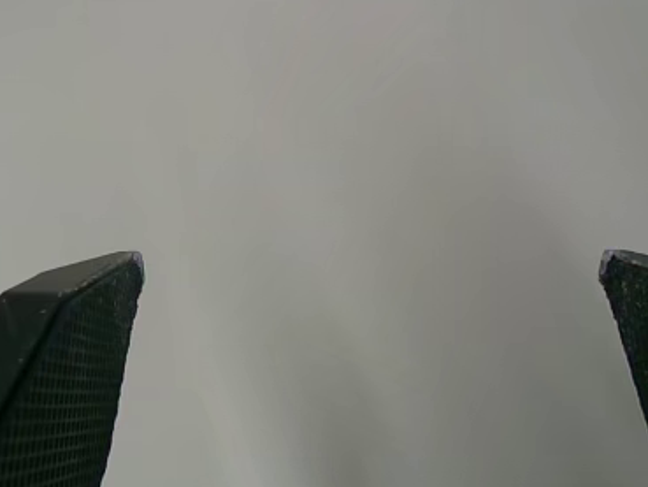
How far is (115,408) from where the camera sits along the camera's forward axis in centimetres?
8.7

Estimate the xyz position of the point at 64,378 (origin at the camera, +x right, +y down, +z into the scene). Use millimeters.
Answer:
(-26, 14, 70)

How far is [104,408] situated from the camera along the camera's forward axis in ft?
0.27

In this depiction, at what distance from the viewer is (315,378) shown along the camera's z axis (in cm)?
20.7

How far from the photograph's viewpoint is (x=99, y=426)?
8.1 centimetres

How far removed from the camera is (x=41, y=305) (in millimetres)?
71

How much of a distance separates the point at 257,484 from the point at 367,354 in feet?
0.16

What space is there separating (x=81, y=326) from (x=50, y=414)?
0.037 feet

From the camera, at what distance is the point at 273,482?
0.19 metres

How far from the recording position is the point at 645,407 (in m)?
0.09

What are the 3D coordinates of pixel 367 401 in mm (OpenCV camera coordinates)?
(12, 45, 200)

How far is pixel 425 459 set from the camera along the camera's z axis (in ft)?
0.61

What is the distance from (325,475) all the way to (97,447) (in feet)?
0.40

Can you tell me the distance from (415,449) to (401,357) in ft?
0.09

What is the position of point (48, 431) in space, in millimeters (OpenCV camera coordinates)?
(-27, 18, 66)

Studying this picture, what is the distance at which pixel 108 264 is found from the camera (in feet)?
0.29
